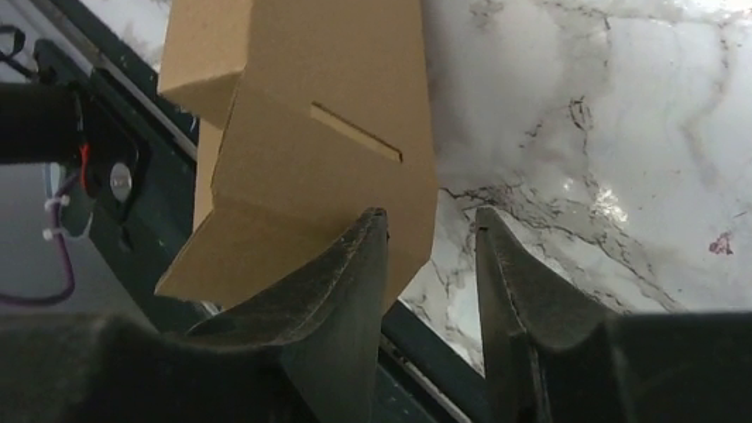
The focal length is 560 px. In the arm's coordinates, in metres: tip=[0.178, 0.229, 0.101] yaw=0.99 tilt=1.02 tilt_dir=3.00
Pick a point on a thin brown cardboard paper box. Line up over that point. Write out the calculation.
Thin brown cardboard paper box: pixel (294, 51)
Spot straight below the gripper: (561, 194)
Offset right in the picture ≈ -0.020 m
Offset up in the picture ≈ 0.043 m
Picture right, in the arm's axes = (cos(yaw), sin(yaw)) = (cos(0.99), sin(0.99)) = (0.549, 0.836)
Picture up, in the arm's axes = (-sin(yaw), cos(yaw)) = (-0.836, 0.549)
Move = offset right × picture right + offset up × picture up = -0.020 × (0.549, 0.836) + 0.043 × (-0.836, 0.549) = (-0.047, 0.007) m
Target = tip + move = (0.178, 0.229) + (-0.047, 0.007) = (0.131, 0.236) m
Length of the move = √((-0.047)² + 0.007²) = 0.048 m
Lined up to begin with (within 0.02 m)? 0.048 ≥ 0.02, so no
